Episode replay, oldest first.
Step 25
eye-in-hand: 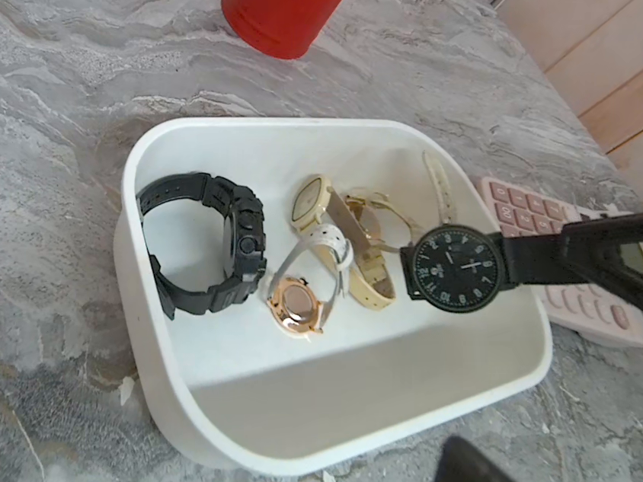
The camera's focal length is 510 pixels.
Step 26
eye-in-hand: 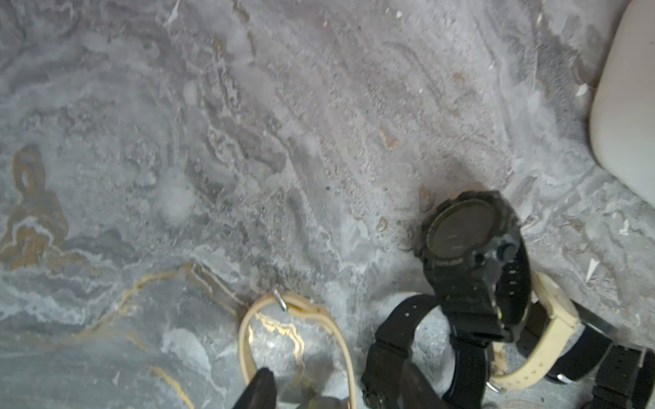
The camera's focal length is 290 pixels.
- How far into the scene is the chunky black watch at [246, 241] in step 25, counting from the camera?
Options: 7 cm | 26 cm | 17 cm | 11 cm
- 26 cm
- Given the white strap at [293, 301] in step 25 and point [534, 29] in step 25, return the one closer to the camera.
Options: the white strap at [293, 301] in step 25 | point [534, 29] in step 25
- the white strap at [293, 301] in step 25
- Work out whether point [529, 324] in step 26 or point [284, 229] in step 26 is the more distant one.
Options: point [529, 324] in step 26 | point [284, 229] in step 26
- point [529, 324] in step 26
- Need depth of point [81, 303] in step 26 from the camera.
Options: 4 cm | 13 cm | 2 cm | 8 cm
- 13 cm
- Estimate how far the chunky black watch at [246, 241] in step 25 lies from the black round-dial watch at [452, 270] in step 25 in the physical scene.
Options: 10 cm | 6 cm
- 10 cm
